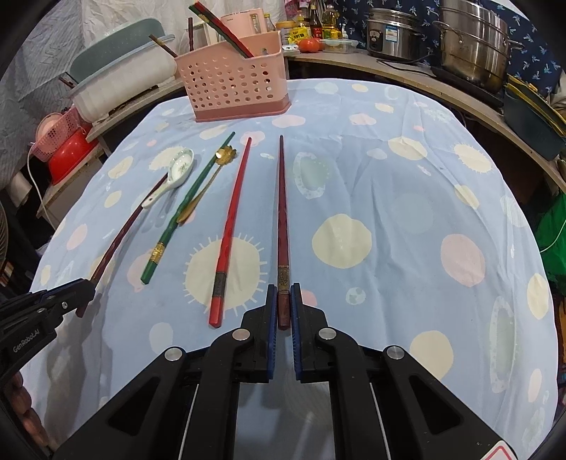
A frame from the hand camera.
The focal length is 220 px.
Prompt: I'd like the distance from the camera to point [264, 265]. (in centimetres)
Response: I'd say 16.0 centimetres.

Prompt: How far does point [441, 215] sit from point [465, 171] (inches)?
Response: roughly 4.0 inches

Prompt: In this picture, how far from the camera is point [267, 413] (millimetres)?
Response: Depth: 97 millimetres.

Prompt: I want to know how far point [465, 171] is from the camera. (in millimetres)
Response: 188 millimetres, roughly.

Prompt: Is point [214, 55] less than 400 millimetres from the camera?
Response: yes

